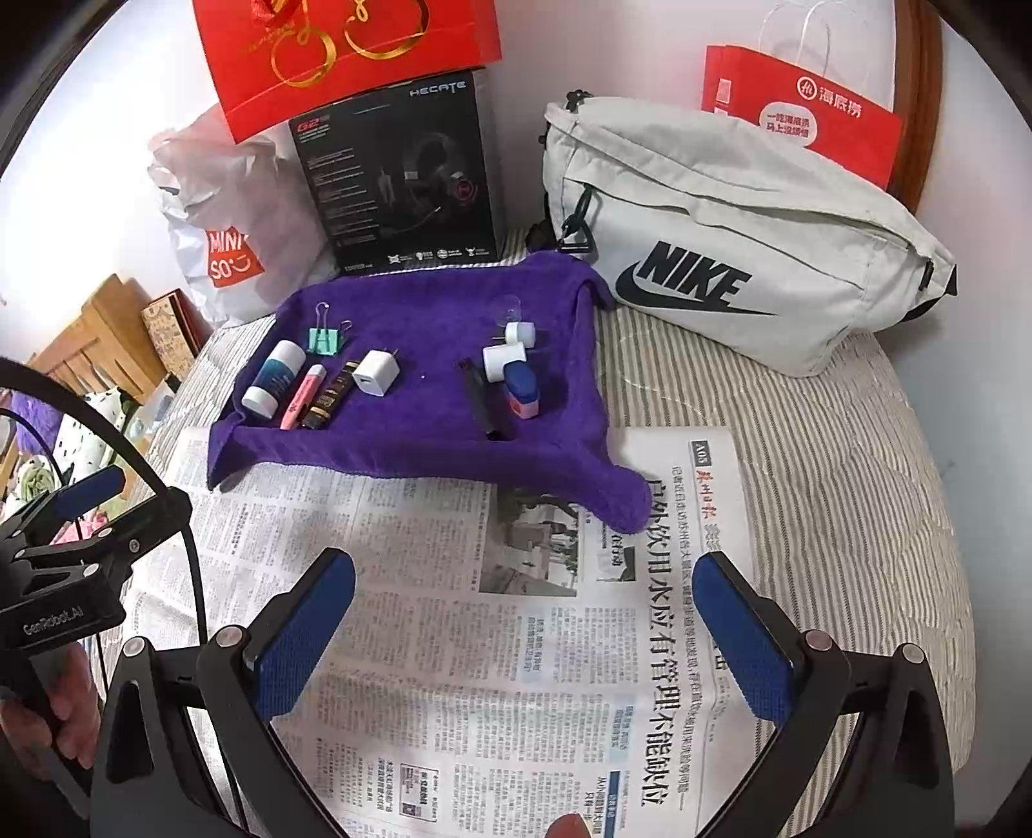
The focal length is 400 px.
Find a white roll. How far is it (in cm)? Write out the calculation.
Position in the image: (496, 356)
Endpoints: (484, 365), (526, 359)
Size in pixels = √((526 − 484)² + (365 − 359)²) = 42 px
Real size ≈ 3.2 cm
Depth = focal length × real size ÷ size in pixels = 400 × 3.2 ÷ 42 = 30.5 cm
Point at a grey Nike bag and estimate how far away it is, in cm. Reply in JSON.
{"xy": [711, 225], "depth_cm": 25.6}
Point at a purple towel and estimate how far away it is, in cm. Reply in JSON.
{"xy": [431, 315], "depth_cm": 37.6}
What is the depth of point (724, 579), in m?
0.09
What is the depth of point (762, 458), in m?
0.26
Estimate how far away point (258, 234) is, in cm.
31.9
